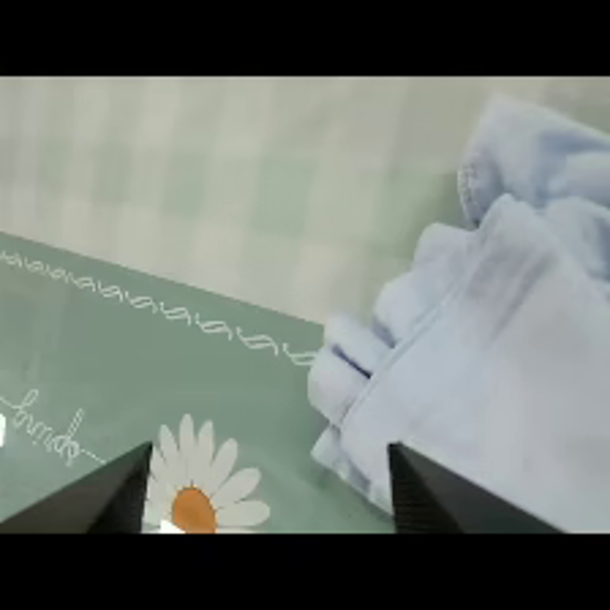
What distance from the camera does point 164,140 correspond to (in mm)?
395

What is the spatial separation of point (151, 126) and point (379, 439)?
257 millimetres

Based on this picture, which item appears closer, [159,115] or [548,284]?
[548,284]

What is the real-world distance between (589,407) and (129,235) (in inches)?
11.63

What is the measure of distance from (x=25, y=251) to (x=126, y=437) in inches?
7.42

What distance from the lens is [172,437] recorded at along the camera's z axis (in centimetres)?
37.8

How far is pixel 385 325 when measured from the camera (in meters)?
0.283

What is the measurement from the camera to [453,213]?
0.270 meters

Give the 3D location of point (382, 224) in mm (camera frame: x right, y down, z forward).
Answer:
(55, -54, 293)

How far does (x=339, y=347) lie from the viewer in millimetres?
293

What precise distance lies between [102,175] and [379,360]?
0.853 feet

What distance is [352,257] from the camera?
0.995 feet

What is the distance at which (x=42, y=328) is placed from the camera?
18.61 inches

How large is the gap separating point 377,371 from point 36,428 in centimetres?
30.2

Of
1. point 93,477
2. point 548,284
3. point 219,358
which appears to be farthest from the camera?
point 219,358

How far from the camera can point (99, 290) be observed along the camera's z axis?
430mm

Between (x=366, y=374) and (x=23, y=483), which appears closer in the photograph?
(x=366, y=374)

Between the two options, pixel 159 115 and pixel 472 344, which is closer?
pixel 472 344

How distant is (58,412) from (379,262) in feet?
0.899

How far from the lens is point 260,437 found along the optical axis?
1.098 ft

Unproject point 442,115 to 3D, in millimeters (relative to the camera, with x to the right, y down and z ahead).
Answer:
(78, -98, 274)

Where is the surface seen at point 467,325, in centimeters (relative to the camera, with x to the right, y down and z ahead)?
(8.4, -0.6, 25.9)

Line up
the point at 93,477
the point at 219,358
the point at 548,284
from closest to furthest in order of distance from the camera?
1. the point at 93,477
2. the point at 548,284
3. the point at 219,358
